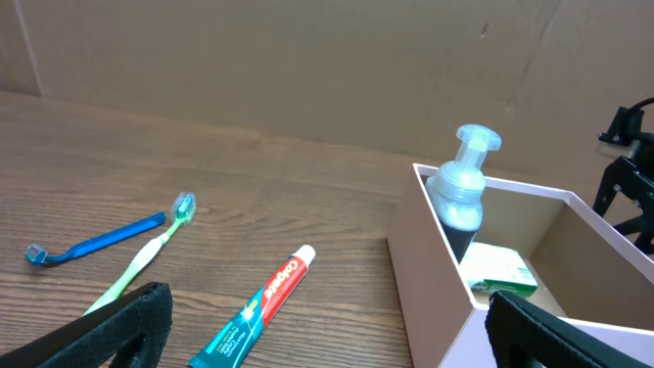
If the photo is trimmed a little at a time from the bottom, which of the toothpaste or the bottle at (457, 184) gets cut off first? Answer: the toothpaste
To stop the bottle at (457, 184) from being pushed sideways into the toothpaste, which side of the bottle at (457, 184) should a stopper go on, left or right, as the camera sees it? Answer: left
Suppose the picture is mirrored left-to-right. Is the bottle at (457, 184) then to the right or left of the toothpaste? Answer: left
